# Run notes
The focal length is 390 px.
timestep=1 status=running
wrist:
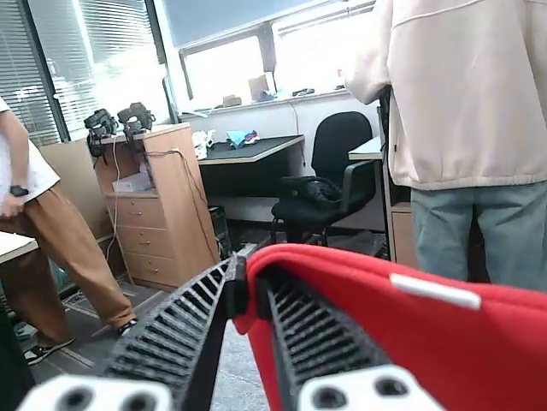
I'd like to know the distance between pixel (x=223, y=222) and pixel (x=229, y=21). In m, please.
approx. 1.21 m
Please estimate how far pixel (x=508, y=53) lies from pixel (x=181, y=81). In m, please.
approx. 2.22 m
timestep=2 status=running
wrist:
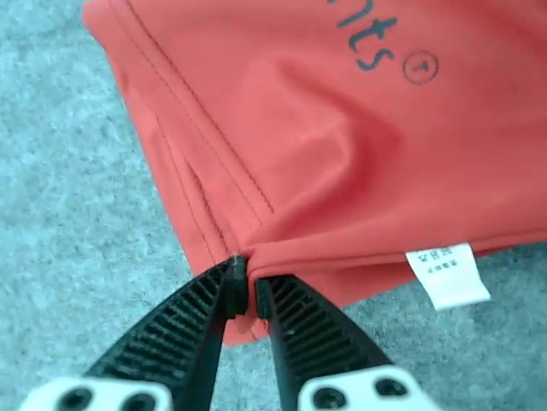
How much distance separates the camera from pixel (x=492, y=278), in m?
approx. 0.14 m
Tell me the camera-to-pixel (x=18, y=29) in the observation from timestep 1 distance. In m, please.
approx. 2.09 m
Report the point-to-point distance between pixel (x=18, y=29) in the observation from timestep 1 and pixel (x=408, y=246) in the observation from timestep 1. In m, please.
approx. 2.24 m
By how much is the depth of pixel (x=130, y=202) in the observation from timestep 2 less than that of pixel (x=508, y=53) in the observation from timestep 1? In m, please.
0.64 m
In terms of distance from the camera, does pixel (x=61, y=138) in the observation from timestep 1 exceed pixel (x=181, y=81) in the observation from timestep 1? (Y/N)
N
